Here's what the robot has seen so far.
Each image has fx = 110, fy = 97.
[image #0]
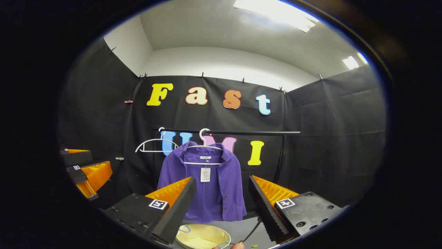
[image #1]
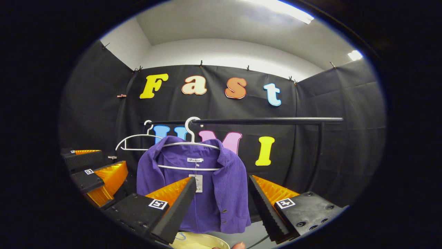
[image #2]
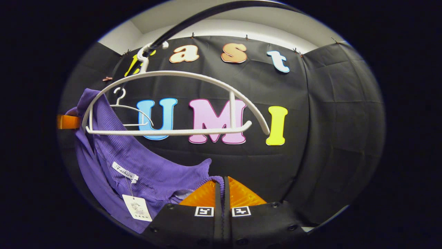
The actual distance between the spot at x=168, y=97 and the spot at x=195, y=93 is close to 18.6 centimeters.
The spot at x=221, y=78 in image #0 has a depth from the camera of 119.1 centimeters.
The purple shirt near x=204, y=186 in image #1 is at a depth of 35.0 centimeters.
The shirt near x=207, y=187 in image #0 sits 50.4 centimeters from the camera.
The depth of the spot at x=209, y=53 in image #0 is 165.2 centimeters.
